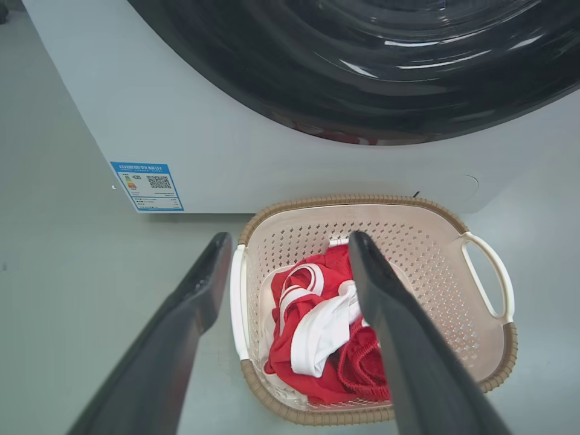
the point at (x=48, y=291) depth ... 411 mm.
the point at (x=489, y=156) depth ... 396 mm.
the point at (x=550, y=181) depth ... 715 mm.
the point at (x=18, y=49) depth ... 729 mm.
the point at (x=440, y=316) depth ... 385 mm.
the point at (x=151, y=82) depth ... 291 mm.
